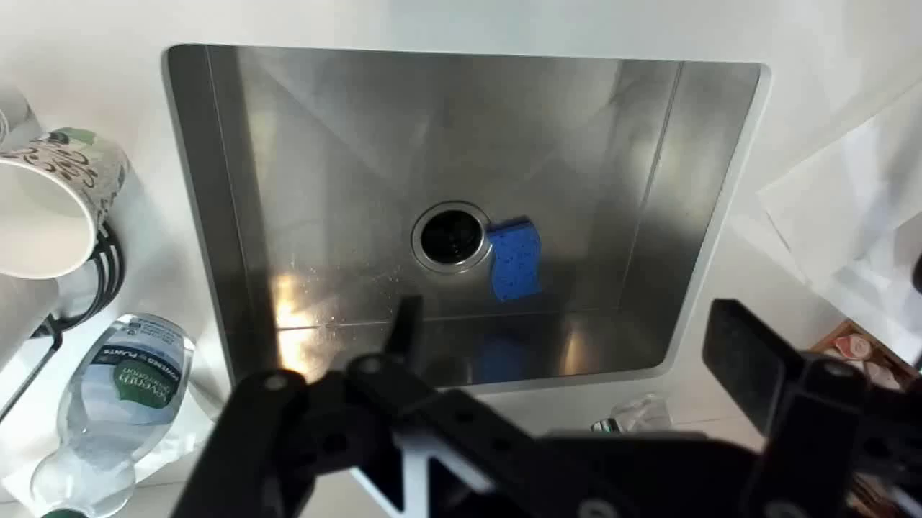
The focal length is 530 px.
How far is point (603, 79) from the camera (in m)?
0.70
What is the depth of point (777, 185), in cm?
69.0
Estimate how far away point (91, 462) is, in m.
0.39
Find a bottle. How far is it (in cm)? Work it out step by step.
Pixel: (126, 387)
Opposite edges: (63, 394), (154, 445)
Apparent size = sqrt((154 - 63)^2 + (445 - 394)^2) = 104 px
Actual size ≈ 8.2 cm
Depth = focal length * actual size / apparent size = 530 * 8.2 / 104 = 41.8 cm
